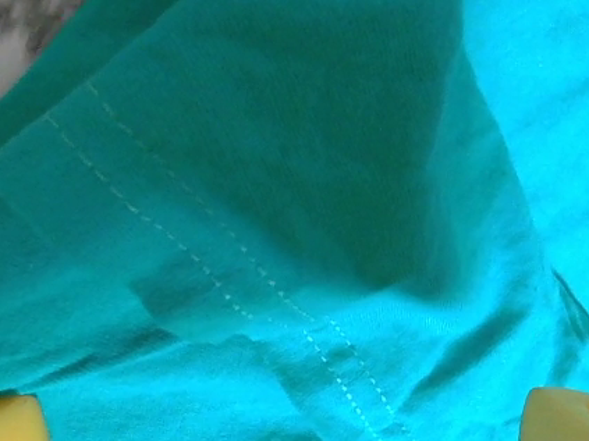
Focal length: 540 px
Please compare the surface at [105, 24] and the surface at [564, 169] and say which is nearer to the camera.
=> the surface at [105, 24]
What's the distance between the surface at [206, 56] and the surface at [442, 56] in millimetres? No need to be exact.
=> approx. 41mm
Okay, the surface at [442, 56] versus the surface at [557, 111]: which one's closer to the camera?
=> the surface at [442, 56]
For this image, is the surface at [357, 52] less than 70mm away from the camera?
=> no
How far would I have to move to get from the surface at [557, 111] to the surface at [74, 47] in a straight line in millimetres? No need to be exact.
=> approx. 144mm
